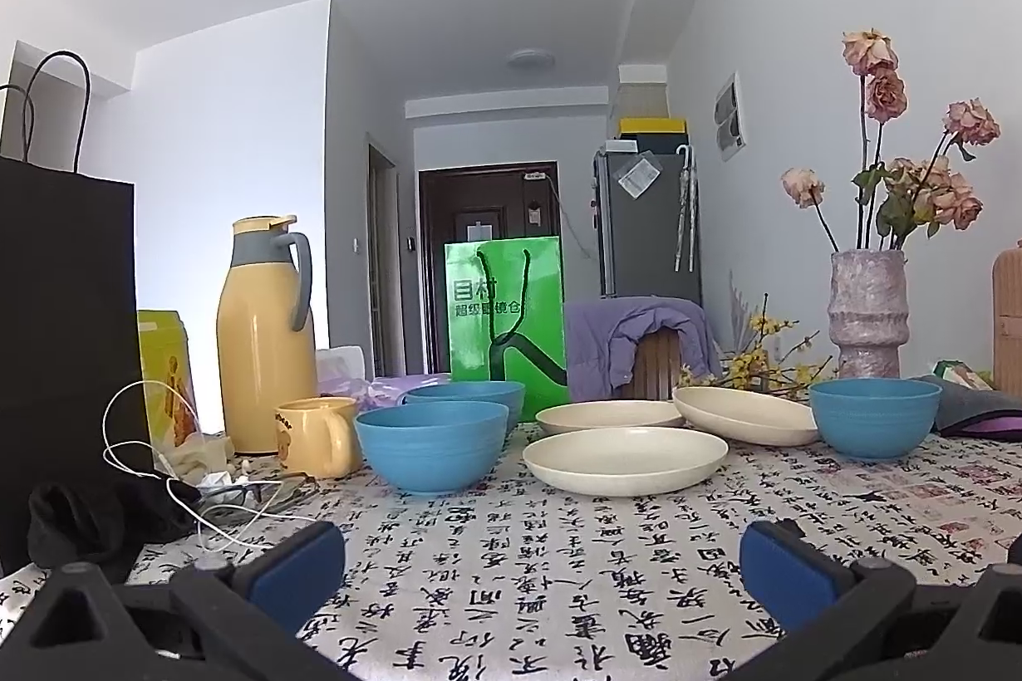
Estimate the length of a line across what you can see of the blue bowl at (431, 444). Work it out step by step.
True span ~ 12.4 cm
Opposite edges: (361, 450), (502, 445)
Span in pixels = sqrt((502 - 361)**2 + (450 - 445)**2) = 141 px
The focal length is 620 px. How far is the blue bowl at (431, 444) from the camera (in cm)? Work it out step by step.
Distance = focal length * true span / span in pixels = 620 * 12.4 / 141 = 54.5 cm
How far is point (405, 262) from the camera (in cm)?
469.5
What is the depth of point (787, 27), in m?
1.740
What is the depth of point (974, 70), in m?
0.872
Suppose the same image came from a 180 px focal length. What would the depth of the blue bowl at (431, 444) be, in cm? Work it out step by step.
Distance = focal length * true span / span in pixels = 180 * 12.4 / 141 = 15.8 cm
